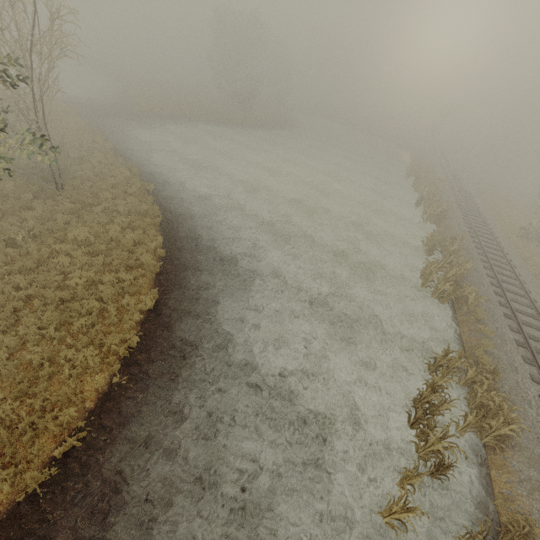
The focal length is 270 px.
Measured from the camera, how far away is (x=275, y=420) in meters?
8.36

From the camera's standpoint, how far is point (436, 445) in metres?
7.63

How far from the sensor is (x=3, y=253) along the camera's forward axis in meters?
10.5

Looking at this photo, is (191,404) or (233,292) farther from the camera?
(233,292)

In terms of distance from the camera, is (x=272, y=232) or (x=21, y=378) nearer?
(x=21, y=378)

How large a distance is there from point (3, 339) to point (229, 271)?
26.8 ft

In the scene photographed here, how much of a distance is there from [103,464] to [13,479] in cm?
166

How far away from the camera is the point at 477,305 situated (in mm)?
13805

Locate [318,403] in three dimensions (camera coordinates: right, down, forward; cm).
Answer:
(164, 451, 910)

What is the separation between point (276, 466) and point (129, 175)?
18326 mm

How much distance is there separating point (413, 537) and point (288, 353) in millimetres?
5831

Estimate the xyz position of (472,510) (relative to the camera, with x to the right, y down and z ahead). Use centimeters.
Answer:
(570, 677, 761)

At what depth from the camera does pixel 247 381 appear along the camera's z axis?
9117 mm

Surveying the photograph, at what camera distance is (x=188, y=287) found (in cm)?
1180

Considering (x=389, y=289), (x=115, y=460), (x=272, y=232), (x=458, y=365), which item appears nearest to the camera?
(x=115, y=460)

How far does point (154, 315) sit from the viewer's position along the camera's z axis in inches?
403

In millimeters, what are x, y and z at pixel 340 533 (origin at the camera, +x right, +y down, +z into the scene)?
(1735, 6493, 6648)

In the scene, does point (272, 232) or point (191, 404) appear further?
point (272, 232)

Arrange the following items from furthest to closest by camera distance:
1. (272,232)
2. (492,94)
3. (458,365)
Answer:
(492,94) → (272,232) → (458,365)

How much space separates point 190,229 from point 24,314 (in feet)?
27.0
